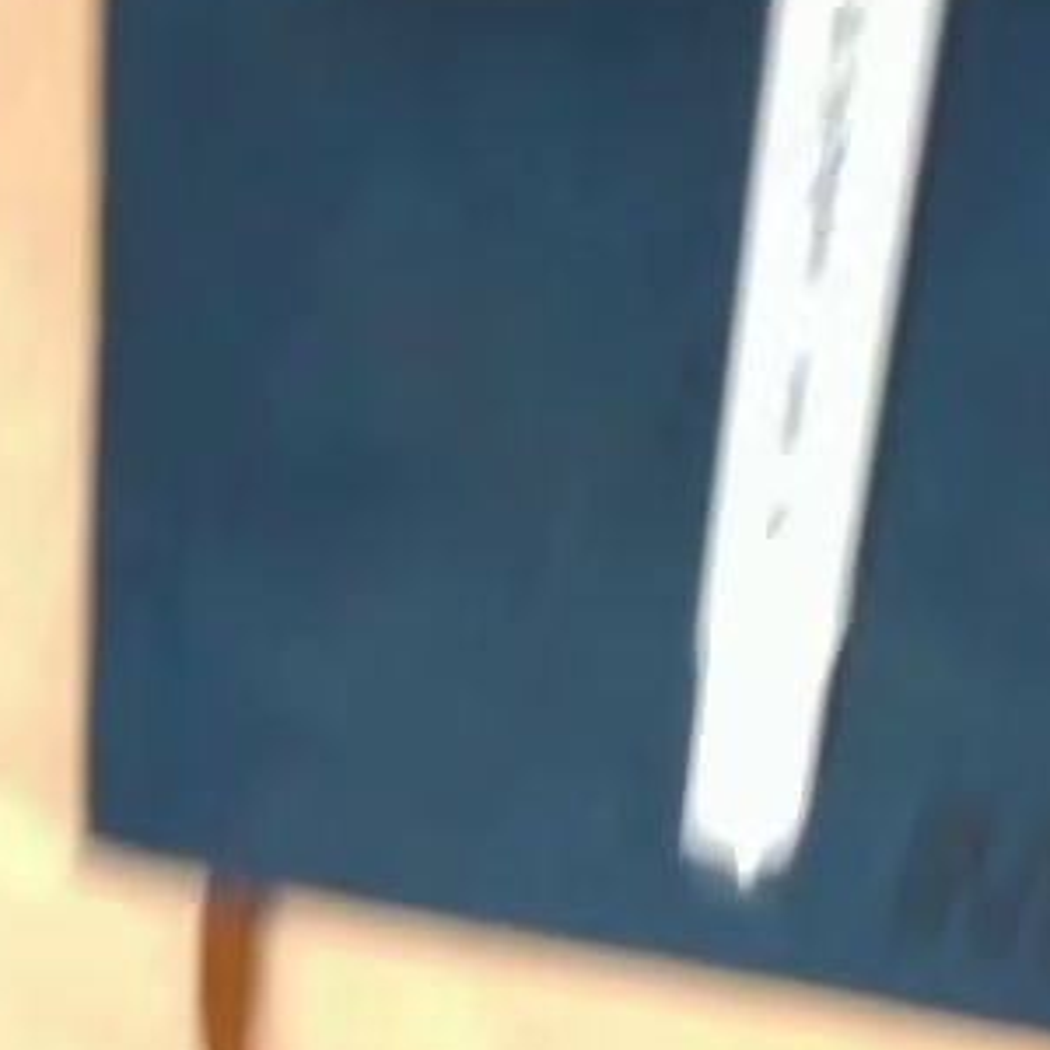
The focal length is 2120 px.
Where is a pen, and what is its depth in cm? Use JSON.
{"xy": [820, 313], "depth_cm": 22.4}
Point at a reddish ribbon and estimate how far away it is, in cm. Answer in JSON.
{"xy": [225, 1020], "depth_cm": 28.6}
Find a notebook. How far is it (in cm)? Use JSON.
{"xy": [404, 411], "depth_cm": 23.5}
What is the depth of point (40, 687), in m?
0.269
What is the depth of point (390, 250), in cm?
22.9
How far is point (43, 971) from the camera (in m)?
0.287
